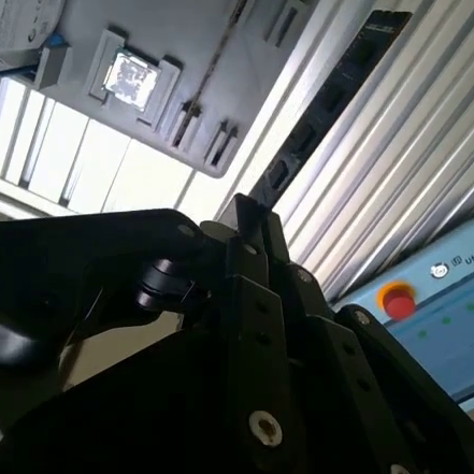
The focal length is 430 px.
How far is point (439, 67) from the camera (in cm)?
35.0
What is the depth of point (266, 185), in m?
0.159
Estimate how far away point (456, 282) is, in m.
0.415
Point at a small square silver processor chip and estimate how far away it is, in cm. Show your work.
Position in the image: (131, 80)
Edges: (109, 68), (151, 90)
Apparent size = sqrt((151 - 109)**2 + (90 - 68)**2) = 47 px
True size ~ 3.6 cm
Distance = focal length * true size / apparent size = 430 * 3.6 / 47 = 32.9 cm
